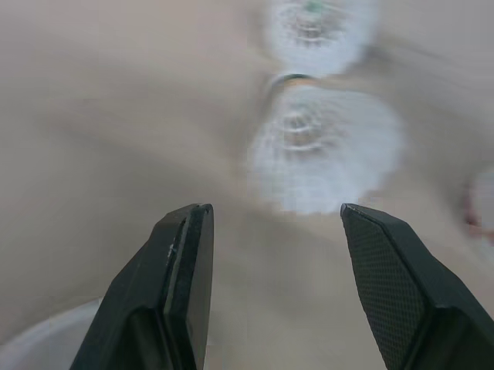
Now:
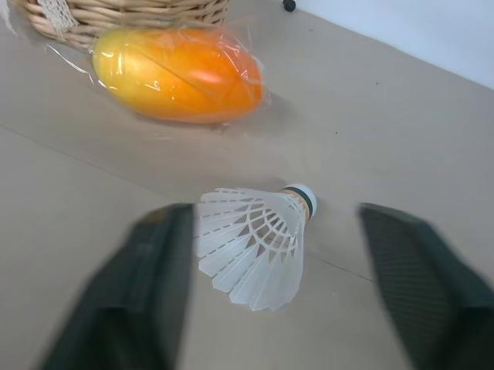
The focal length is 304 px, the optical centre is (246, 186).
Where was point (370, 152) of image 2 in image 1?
out of view
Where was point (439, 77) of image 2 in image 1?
out of view
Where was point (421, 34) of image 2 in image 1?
out of view
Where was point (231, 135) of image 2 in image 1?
out of view
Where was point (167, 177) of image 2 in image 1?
out of view
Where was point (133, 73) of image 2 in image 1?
out of view
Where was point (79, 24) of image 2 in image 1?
out of view
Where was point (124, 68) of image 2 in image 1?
out of view
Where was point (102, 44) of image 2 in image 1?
out of view
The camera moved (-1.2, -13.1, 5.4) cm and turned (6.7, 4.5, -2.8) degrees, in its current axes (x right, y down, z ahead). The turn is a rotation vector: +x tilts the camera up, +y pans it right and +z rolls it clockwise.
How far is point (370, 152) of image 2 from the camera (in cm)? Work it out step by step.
In image 1: out of view, so can't triangulate
Depth ≈ 25.6 cm
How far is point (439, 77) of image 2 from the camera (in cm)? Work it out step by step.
In image 1: out of view, so can't triangulate
Depth ≈ 39.6 cm
